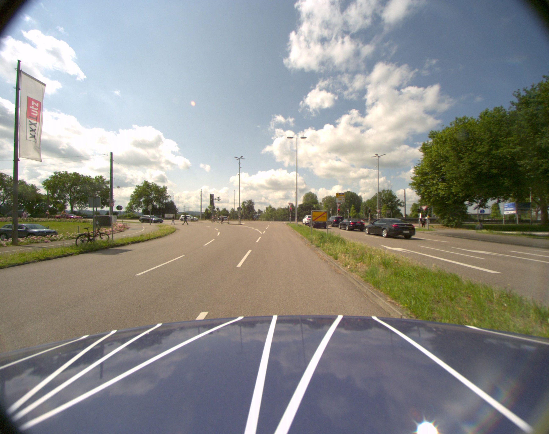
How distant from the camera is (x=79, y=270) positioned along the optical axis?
688cm

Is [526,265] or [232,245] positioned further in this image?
[232,245]

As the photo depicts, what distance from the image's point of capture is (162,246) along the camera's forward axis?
39.6ft

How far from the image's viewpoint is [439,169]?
96.4 ft

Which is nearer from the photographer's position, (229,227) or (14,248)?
(14,248)

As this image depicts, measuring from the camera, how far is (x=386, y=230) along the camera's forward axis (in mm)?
13825

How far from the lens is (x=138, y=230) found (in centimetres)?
2236

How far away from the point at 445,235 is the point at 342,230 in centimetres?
886

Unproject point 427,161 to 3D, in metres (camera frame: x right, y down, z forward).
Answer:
(23.43, -8.86, 29.73)

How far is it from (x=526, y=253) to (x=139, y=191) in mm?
85755

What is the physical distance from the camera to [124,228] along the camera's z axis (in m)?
23.0

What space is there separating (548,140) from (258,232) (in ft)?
68.3

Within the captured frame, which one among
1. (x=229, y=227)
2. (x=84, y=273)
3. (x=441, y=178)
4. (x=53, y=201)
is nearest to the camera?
(x=84, y=273)

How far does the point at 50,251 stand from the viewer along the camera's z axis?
29.8ft

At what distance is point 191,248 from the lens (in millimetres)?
11227

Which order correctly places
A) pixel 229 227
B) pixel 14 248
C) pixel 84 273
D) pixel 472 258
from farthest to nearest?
pixel 229 227 > pixel 14 248 > pixel 472 258 > pixel 84 273

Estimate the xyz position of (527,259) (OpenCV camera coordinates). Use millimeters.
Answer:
(9950, 1607, 7613)

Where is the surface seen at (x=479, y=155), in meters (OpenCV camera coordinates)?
(16.17, -5.04, 15.27)

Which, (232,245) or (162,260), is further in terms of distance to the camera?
(232,245)

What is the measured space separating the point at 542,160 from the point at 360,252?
13.9 meters

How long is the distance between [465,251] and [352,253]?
652cm

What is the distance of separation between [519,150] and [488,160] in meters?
1.60

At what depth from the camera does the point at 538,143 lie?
1102 cm
